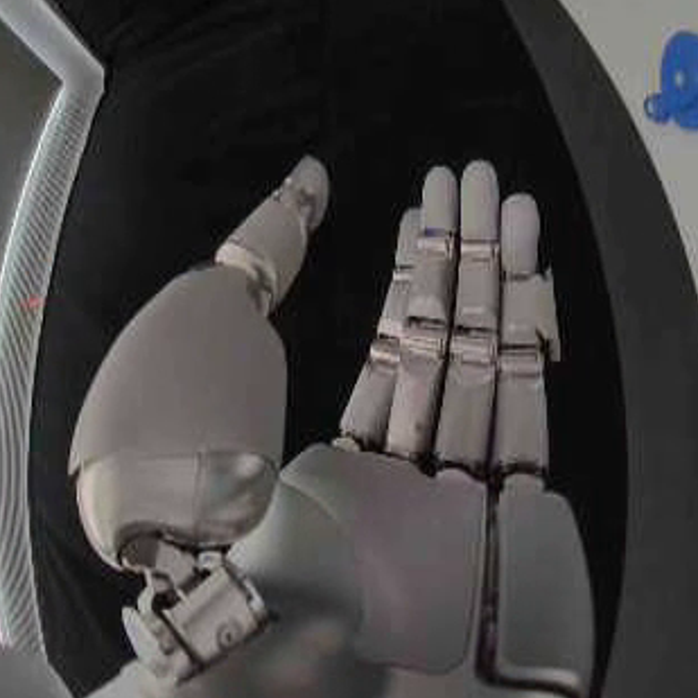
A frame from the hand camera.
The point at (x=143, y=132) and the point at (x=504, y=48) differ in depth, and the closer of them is the point at (x=504, y=48).
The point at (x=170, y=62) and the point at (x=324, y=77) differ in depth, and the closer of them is the point at (x=324, y=77).
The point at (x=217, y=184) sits seventy-six centimetres from the camera.
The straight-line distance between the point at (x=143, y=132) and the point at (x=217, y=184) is fifty-two centimetres.
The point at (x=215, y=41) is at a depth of eighty-six centimetres.
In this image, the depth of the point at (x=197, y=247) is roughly seventy-four centimetres.
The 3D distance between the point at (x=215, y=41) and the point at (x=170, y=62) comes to twenty-five centimetres.
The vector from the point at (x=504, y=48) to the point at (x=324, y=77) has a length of fifty-two centimetres.
